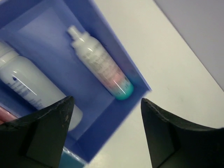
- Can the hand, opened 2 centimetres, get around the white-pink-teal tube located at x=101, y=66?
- nope
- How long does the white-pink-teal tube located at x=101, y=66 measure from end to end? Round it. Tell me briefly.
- The overall length of the white-pink-teal tube located at x=101, y=66 works out to 17 centimetres.
